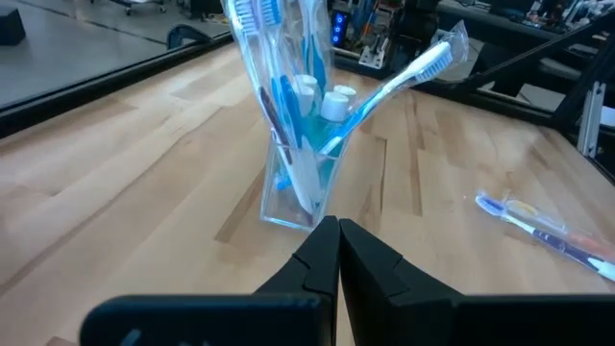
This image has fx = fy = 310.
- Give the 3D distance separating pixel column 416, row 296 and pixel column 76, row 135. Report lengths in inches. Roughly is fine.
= 15
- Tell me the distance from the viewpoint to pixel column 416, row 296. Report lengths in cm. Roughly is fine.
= 6
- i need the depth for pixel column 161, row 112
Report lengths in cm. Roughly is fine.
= 39
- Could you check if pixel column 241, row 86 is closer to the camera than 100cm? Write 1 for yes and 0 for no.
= 1
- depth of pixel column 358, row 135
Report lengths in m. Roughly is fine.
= 0.46
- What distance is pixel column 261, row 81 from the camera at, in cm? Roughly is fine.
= 23
